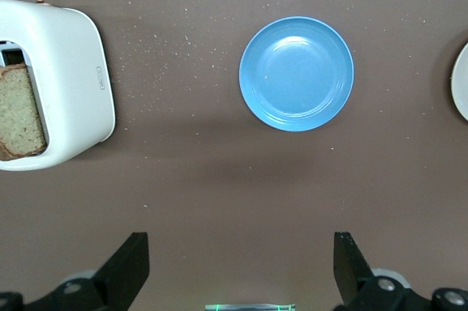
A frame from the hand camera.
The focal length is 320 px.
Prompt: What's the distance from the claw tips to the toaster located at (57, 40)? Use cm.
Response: about 39.8 cm

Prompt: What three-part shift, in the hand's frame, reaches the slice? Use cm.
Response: left 28.2 cm, up 2.2 cm, forward 21.7 cm

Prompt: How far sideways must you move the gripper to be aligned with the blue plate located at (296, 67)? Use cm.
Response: right 7.0 cm

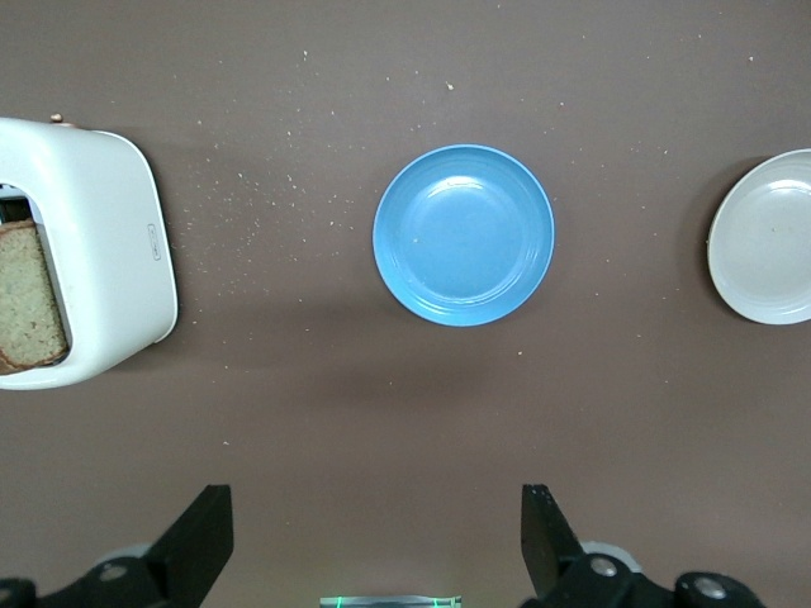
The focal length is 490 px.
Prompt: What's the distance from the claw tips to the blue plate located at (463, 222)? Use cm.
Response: about 42.4 cm

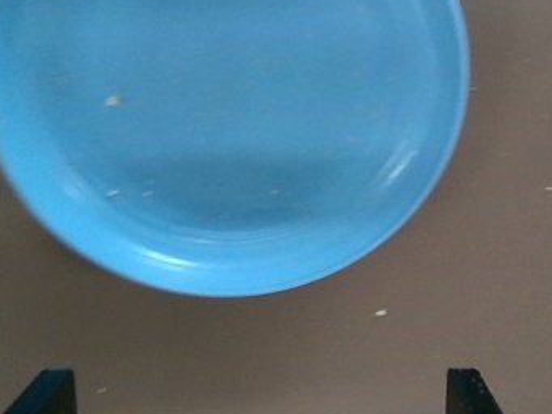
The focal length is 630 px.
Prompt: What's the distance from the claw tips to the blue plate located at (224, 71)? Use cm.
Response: about 14.6 cm

